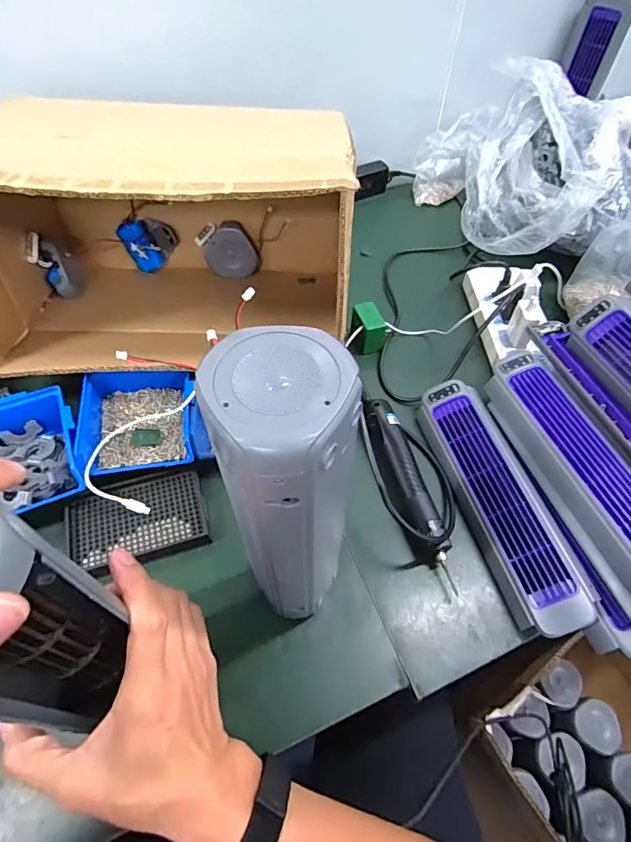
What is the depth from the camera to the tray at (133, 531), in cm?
48.4
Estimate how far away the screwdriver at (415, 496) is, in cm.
52.8
